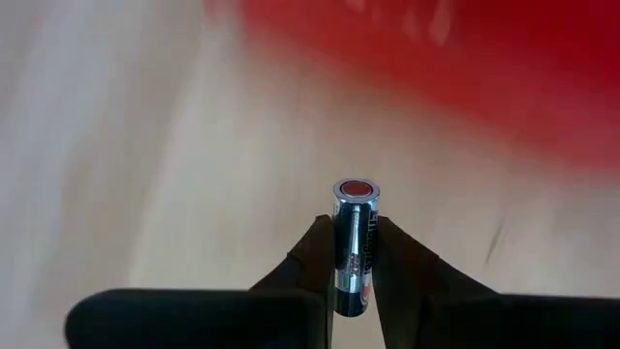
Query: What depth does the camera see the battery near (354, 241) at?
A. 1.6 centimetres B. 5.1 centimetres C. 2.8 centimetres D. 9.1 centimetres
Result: D
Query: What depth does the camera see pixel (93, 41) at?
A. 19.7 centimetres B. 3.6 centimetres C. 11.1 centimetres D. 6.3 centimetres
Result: A
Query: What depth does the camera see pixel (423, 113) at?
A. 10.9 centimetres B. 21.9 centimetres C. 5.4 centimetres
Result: B
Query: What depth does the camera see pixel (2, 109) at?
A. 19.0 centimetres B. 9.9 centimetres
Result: A
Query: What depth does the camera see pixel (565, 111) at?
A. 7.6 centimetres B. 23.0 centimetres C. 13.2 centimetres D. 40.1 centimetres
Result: B
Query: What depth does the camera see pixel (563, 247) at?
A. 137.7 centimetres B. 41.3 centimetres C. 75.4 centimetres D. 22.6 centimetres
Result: D
